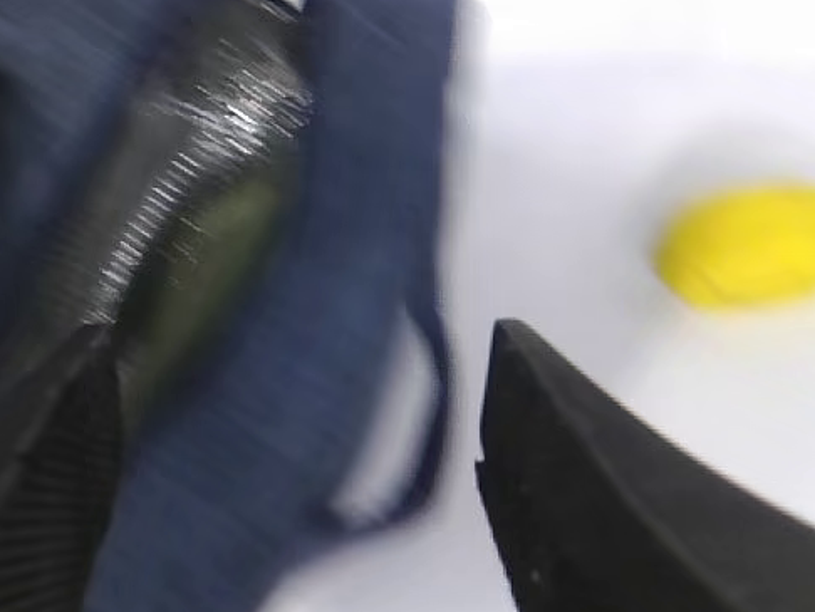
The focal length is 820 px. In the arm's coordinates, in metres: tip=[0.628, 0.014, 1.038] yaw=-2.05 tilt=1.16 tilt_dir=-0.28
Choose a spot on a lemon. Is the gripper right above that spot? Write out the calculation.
Lemon: pixel (743, 245)
Where the gripper would land: below the picture
Offset right in the picture ≈ 0.107 m
Offset up in the picture ≈ 0.152 m
Picture right, in the arm's axes = (cos(yaw), sin(yaw)) = (cos(-2.05), sin(-2.05)) = (-0.461, -0.887)
Picture up, in the arm's axes = (-sin(yaw), cos(yaw)) = (0.887, -0.461)
Move = offset right × picture right + offset up × picture up = 0.107 × (-0.461, -0.887) + 0.152 × (0.887, -0.461) = (0.085, -0.165) m
Goal = tip + move = (0.628, 0.014) + (0.085, -0.165) = (0.713, -0.151) m
Length of the move = √(0.085² + (-0.165)²) = 0.186 m
Lined up (within 0.02 m)? 0.186 ≥ 0.02, so no
